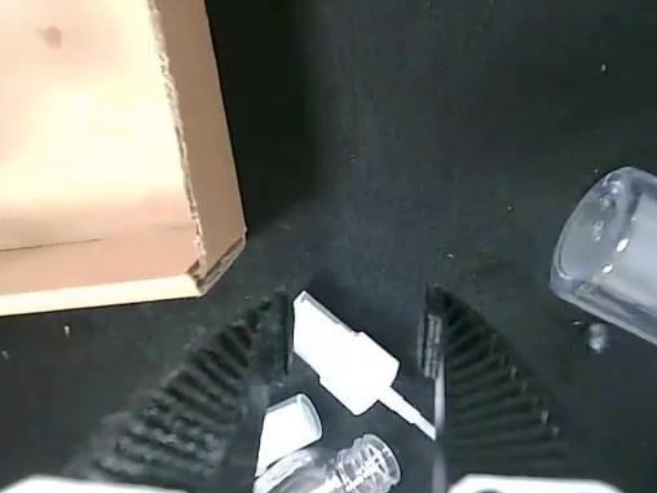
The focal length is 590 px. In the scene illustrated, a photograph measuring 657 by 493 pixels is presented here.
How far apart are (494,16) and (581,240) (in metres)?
0.073

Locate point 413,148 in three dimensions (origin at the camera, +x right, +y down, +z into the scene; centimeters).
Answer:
(2.8, -3.2, 18.9)

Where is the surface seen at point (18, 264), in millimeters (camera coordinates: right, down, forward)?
(-99, 6, 192)

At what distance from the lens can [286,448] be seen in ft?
0.705

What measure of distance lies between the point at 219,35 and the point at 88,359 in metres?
0.129

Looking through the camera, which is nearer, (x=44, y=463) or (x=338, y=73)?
(x=338, y=73)

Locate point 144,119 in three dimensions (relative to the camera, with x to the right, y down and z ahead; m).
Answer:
(-0.061, -0.042, 0.197)

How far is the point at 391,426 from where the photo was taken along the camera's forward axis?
8.56 inches

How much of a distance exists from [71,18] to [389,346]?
0.152 metres

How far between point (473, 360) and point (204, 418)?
4.8 centimetres

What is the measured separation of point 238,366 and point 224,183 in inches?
3.48

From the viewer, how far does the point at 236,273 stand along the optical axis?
0.209 m

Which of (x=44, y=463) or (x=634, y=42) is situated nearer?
(x=634, y=42)

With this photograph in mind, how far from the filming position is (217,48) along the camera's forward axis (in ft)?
0.621

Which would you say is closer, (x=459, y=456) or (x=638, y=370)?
(x=459, y=456)

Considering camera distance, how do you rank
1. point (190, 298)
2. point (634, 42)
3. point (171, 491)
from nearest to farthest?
point (171, 491), point (634, 42), point (190, 298)

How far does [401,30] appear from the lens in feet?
0.591

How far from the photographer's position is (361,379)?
191mm

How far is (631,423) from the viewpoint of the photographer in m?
0.206

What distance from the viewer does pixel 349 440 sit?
0.221m

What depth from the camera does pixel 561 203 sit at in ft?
0.616

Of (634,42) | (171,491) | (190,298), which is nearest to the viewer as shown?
(171,491)

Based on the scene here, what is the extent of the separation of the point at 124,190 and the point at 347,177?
77 mm
